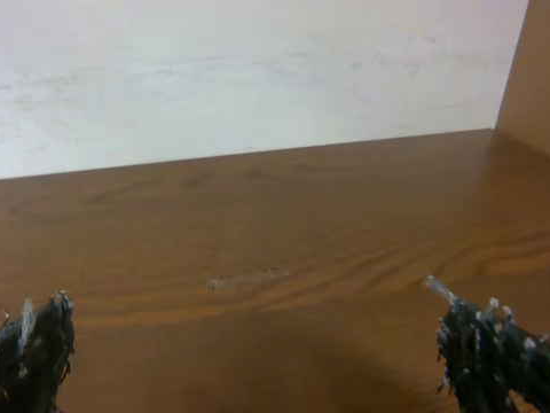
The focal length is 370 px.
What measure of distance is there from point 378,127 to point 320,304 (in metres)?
0.420

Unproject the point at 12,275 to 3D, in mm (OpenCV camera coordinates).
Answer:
(-270, 71, 361)

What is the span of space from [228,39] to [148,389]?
0.465m

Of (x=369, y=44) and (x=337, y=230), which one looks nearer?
(x=337, y=230)

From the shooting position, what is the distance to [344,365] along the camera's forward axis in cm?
28.1

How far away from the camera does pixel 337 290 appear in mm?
347

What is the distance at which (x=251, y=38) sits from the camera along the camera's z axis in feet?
1.778

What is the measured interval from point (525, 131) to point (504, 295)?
1.383 feet

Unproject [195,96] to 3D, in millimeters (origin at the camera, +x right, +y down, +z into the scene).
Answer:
(-123, -169, 565)

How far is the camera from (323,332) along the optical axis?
1.008 ft

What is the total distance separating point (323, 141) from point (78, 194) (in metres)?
0.400

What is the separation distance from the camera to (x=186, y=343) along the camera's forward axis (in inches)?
11.62

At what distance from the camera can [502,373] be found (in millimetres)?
73

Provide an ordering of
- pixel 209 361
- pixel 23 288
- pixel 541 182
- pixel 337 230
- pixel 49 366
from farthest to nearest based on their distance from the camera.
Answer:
1. pixel 541 182
2. pixel 337 230
3. pixel 23 288
4. pixel 209 361
5. pixel 49 366

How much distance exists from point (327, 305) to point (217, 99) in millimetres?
377

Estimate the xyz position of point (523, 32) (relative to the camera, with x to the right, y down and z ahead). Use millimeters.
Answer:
(400, -281, 625)

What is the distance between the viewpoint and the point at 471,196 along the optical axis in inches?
19.45

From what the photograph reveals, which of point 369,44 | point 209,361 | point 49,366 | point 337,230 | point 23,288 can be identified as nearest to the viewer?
point 49,366

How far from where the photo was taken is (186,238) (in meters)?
0.418

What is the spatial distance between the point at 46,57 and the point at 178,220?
0.305 m

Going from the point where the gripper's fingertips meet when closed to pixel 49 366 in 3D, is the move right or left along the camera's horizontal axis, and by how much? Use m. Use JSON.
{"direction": "left", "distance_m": 0.047}

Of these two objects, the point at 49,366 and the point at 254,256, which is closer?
the point at 49,366

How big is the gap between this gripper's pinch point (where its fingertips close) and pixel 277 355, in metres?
0.209

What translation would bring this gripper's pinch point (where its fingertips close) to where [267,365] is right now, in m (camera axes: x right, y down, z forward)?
(0.001, 0.085, 0.186)

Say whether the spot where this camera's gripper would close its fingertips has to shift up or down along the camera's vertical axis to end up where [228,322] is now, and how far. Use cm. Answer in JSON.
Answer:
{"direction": "down", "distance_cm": 6.4}

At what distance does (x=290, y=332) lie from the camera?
12.08 inches

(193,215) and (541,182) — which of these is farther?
(541,182)
